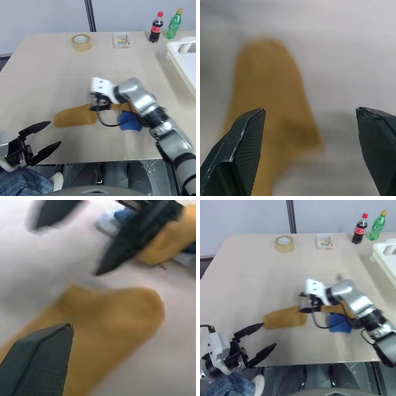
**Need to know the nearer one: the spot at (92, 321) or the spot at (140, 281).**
the spot at (92, 321)

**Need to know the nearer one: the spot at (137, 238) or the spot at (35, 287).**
the spot at (137, 238)

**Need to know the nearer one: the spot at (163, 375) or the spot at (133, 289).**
the spot at (163, 375)

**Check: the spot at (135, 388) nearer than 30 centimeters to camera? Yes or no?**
yes

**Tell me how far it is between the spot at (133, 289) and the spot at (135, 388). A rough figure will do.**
10 centimeters

